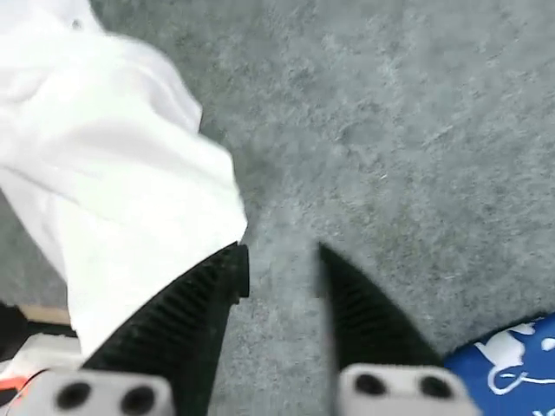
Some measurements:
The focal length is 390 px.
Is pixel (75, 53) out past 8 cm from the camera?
yes

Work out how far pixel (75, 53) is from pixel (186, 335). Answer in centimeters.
about 14.8 cm

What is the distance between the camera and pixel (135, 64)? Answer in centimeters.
about 18.0 cm

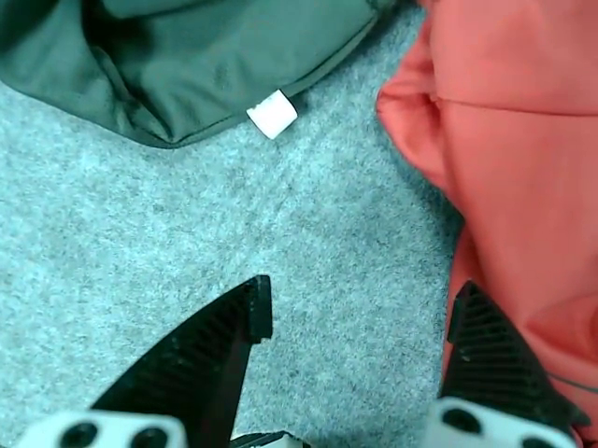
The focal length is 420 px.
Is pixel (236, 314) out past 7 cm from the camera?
yes

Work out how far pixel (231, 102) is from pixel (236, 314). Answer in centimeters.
about 7.6 cm

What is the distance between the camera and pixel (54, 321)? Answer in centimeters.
about 19.4 cm

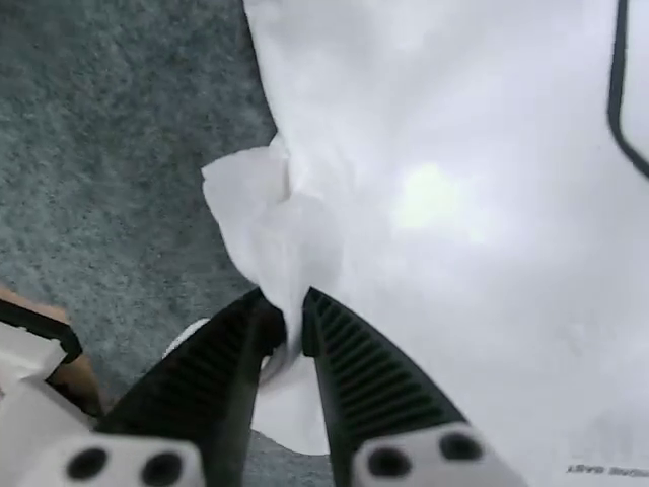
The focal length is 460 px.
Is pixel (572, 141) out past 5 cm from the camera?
yes

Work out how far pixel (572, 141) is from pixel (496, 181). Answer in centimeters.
about 2.2 cm

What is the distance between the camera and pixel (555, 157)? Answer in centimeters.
about 13.2 cm

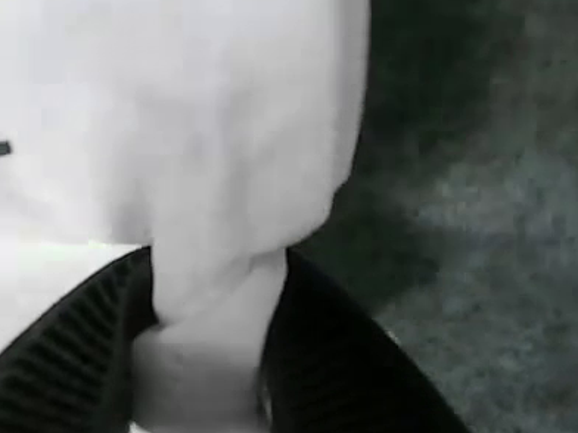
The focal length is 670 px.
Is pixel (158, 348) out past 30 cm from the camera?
no

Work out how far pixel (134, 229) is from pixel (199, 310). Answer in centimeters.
about 2.3 cm

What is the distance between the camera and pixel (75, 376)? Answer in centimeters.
about 9.6 cm

